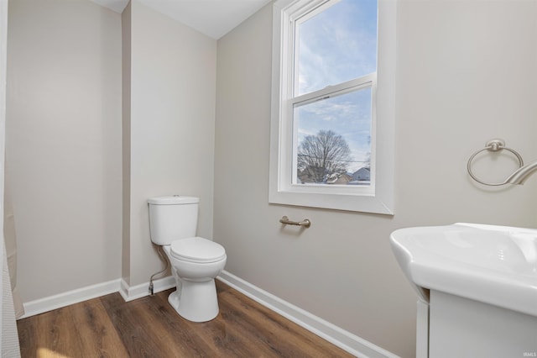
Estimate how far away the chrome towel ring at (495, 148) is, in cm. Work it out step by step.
Edge pixels: (504, 142), (472, 179)
Real size ≈ 19.0 cm
Size in pixels = sqrt((504 - 472)^2 + (179 - 142)^2) = 49 px
Focal length ≈ 250 px
Depth = focal length * real size / size in pixels = 250 * 19.0 / 49 = 96.9 cm
